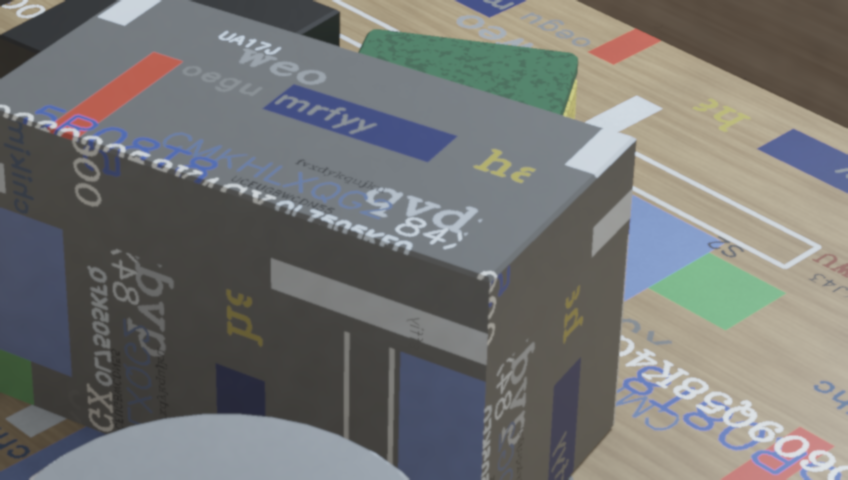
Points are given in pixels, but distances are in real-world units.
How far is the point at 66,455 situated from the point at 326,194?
0.441 ft

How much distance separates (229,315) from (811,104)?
1.805 feet

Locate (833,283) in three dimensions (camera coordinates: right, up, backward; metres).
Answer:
(0.102, -0.011, -0.646)

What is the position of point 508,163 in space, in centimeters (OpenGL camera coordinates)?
(1.8, 1.6, -54.2)

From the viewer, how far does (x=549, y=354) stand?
54.5 centimetres

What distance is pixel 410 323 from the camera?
522mm

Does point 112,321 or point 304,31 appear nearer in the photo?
point 112,321

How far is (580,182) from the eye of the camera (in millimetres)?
536

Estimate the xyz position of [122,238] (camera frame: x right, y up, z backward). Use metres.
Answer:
(-0.064, 0.000, -0.554)

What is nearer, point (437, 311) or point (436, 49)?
point (437, 311)

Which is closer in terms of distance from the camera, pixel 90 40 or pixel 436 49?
pixel 90 40

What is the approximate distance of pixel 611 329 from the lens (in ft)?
1.883

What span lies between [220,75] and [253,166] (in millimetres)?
39

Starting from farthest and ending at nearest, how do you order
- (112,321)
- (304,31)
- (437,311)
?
(304,31) → (112,321) → (437,311)

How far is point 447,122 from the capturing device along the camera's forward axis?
555 mm

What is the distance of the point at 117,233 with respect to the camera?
554 mm

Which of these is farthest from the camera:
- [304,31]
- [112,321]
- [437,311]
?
[304,31]

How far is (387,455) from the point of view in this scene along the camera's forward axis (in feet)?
1.783

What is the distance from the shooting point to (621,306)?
0.575 metres

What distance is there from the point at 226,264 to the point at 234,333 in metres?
0.017

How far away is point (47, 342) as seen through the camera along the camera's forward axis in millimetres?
582
